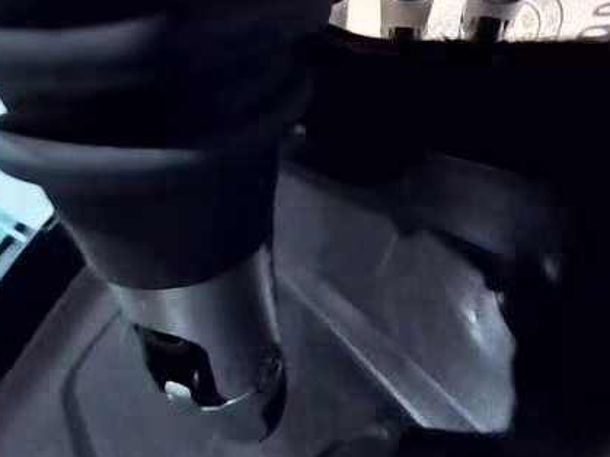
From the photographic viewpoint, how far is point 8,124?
0.049 meters

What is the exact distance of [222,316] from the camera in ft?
0.217

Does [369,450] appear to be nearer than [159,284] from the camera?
No

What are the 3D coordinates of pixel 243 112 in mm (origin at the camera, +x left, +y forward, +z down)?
(7, 50, -13)

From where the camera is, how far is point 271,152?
0.055 m

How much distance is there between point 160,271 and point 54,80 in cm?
2.7

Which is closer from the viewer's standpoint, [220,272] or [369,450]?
[220,272]

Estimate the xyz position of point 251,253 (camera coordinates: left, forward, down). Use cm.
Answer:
(0.7, 6.1, 0.3)

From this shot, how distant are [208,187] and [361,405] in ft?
0.299

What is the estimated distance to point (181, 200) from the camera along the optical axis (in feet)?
0.173

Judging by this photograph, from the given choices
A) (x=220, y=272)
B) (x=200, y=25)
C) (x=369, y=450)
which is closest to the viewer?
(x=200, y=25)

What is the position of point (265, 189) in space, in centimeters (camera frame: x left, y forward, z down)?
(0.5, 5.8, -0.5)

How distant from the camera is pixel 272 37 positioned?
0.047 metres

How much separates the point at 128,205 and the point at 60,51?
1.8 centimetres

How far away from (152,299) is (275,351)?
0.079ft

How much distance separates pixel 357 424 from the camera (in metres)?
0.122

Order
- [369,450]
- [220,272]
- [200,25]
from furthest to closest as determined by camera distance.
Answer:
[369,450]
[220,272]
[200,25]

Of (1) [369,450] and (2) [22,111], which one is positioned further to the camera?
(1) [369,450]

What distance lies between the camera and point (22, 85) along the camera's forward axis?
4.3 centimetres

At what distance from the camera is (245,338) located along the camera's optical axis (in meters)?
0.070

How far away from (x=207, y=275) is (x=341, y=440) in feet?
0.273

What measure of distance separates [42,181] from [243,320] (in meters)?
0.032

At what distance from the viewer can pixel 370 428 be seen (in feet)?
0.395
